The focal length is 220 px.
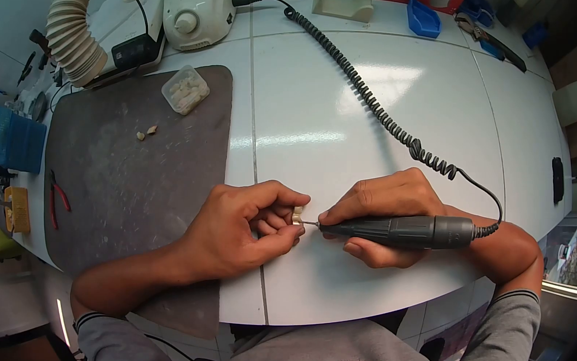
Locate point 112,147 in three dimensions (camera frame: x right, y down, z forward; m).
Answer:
(-0.275, -0.046, 0.268)

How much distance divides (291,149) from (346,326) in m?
0.32

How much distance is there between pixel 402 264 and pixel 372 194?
0.07m

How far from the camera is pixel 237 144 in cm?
26.2

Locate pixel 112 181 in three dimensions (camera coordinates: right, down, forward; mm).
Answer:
(-268, 7, 264)

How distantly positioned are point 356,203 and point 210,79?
0.787 feet

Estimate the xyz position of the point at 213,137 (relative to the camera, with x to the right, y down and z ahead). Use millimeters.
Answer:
(-93, -52, 262)

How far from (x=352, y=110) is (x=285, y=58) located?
114 mm

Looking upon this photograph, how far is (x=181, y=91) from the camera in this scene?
0.26 meters

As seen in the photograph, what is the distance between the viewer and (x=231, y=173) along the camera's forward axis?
0.26 metres

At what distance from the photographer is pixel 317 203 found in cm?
25.1

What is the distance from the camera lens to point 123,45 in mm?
213

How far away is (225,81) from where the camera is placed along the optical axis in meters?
0.26

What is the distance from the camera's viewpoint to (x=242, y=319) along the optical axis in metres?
0.26

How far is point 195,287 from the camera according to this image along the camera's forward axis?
0.25 metres

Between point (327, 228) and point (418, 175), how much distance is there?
0.10 m

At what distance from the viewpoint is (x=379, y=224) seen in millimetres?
176
